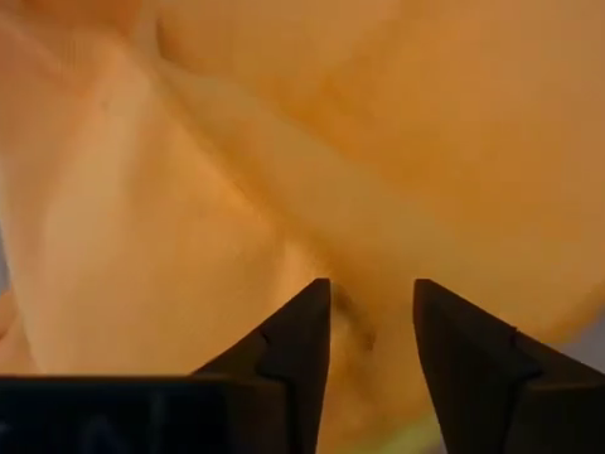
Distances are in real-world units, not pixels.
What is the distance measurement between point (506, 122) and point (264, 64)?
0.405ft

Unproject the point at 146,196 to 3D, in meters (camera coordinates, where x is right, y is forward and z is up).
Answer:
(-0.058, 0.160, 0.012)

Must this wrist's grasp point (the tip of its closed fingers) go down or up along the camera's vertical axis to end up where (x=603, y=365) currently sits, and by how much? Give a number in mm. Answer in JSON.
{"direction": "down", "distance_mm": 24}

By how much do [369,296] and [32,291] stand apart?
128 mm

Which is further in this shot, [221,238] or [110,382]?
[221,238]

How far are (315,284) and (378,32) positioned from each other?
141mm

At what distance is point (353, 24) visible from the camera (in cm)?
19.6

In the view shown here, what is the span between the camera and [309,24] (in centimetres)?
20.7

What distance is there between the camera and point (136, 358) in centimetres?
14.7

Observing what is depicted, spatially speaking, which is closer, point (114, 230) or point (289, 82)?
point (114, 230)

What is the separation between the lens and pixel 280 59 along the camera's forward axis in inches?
8.24

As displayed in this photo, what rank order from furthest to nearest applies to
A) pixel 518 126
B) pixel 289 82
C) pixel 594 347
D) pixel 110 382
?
pixel 289 82
pixel 518 126
pixel 594 347
pixel 110 382

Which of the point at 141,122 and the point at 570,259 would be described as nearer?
the point at 570,259

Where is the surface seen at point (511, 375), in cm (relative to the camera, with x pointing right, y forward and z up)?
(3.1, 5.7, -2.2)

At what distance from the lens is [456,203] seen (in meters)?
0.151

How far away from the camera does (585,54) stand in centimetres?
14.7

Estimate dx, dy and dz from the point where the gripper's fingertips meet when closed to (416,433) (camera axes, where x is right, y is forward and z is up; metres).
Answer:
(0.016, 0.019, -0.046)

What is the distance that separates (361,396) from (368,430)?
11 millimetres

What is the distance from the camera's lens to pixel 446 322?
7.8 centimetres

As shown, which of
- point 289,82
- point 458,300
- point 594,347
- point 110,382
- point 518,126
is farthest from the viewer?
point 289,82

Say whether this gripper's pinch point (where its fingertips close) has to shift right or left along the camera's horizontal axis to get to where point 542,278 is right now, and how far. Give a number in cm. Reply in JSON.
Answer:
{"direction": "right", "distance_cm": 6.2}

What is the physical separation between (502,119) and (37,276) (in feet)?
0.625

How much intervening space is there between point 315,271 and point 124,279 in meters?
0.071

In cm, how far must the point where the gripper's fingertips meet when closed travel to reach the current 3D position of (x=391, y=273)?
3.8

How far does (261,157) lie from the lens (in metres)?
0.164

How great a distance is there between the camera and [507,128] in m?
0.152

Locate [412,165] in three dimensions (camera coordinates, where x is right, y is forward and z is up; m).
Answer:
(0.045, 0.164, 0.025)
